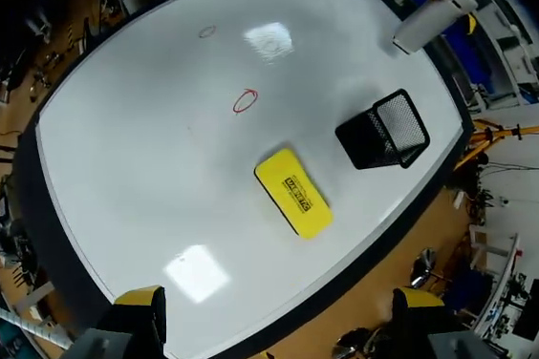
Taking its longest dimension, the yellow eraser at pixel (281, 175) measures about 10.7 cm.
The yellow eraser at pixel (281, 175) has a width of 4.9 cm.
